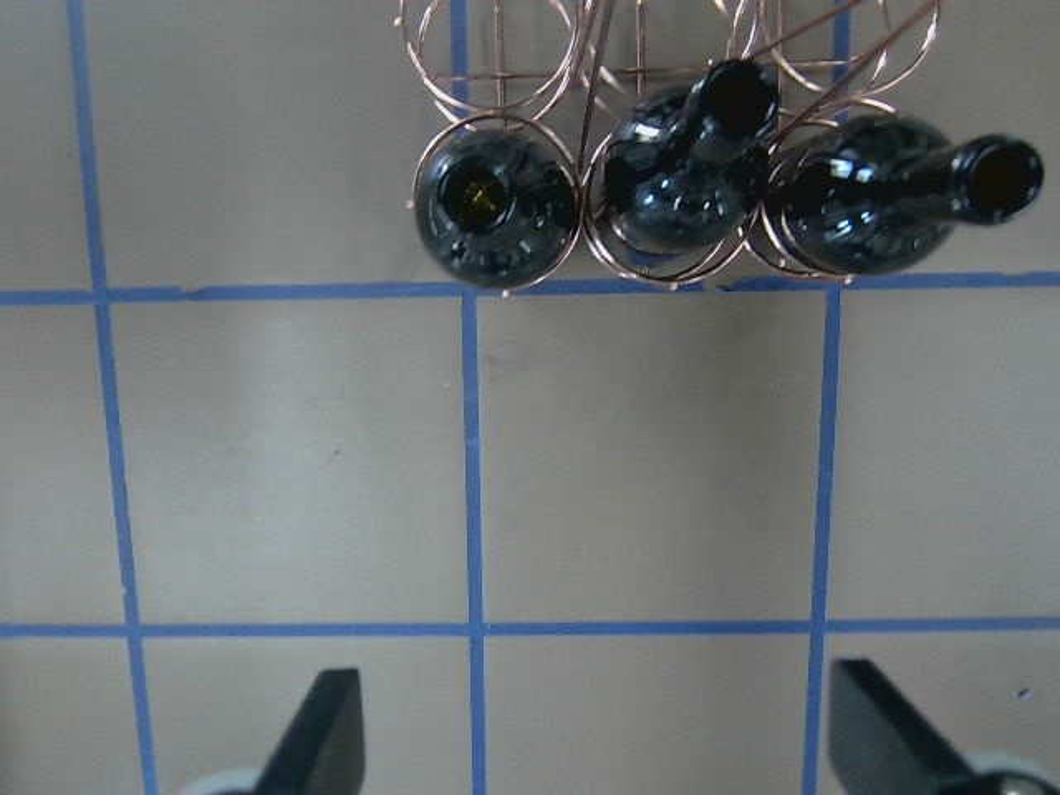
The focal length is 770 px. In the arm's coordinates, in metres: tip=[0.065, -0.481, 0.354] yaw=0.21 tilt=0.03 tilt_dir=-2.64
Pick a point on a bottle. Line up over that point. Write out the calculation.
Bottle: pixel (873, 191)
Spot straight below the gripper: (569, 429)
Error right in the image ≈ 0.124 m
Error up in the image ≈ 0.125 m
Image right, in the arm's axes = (cos(yaw), sin(yaw)) = (cos(0.21), sin(0.21)) = (0.978, 0.208)
Image up, in the arm's axes = (-sin(yaw), cos(yaw)) = (-0.208, 0.978)
Move = error right × image right + error up × image up = 0.124 × (0.978, 0.208) + 0.125 × (-0.208, 0.978) = (0.095, 0.148) m
New position = tip + move = (0.065, -0.481) + (0.095, 0.148) = (0.160, -0.333) m
Distance to move = √(0.095² + 0.148²) = 0.176 m
Lined up already (within 0.02 m)? 0.176 ≥ 0.02, so no
